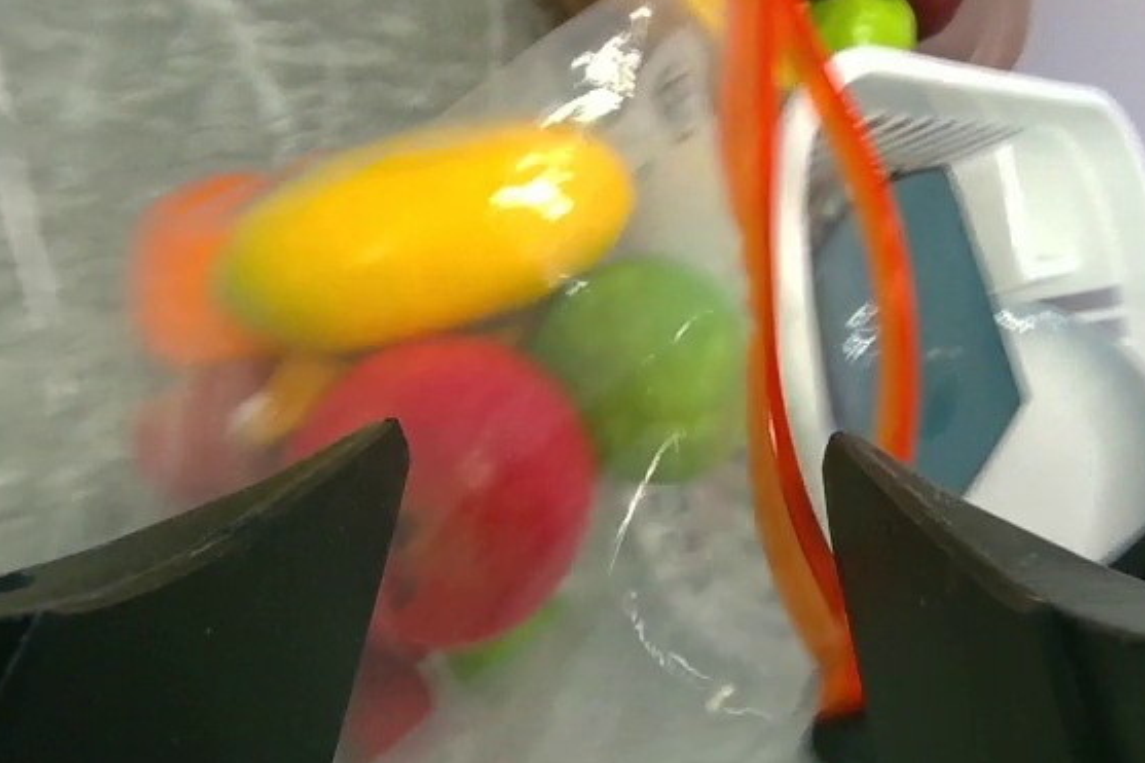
Question: Is the yellow fruit at (403, 237) more than 2.1 cm wide, edge to edge? (yes/no)
Answer: Yes

Question: What would a ruler say the yellow fruit at (403, 237) is, lengthwise? Answer in cm.
Answer: About 11.1 cm

Question: depth of the yellow fruit at (403, 237)
Answer in cm.
Answer: About 19.0 cm

